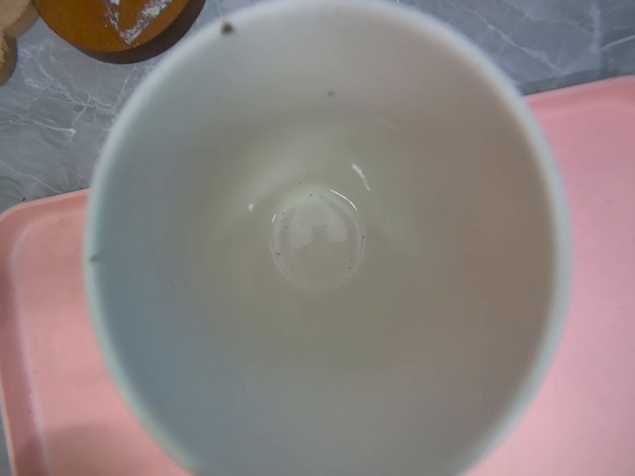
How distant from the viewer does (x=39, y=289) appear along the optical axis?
0.500ft

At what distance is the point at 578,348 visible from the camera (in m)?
0.149

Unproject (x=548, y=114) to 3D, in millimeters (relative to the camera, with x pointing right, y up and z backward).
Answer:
(118, 60, -145)

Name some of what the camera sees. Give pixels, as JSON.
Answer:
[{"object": "salmon-pink flat tray", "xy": [628, 288]}, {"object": "pale blue ceramic mug", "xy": [315, 248]}]

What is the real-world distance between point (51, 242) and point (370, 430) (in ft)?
0.655

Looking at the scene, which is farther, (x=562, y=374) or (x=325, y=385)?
(x=562, y=374)

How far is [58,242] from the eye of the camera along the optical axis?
15.2cm

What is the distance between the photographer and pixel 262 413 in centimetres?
6.3

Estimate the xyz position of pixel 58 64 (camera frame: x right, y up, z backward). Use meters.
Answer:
(-0.160, 0.100, -0.152)

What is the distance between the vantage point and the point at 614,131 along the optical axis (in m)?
0.146

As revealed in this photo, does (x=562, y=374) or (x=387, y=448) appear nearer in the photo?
(x=387, y=448)

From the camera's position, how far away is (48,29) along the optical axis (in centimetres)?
15.1

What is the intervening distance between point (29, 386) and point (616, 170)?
0.349 m

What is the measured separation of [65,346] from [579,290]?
0.954ft

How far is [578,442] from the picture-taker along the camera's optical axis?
0.495 feet

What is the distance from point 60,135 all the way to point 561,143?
28.5 centimetres

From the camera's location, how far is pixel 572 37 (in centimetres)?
14.9
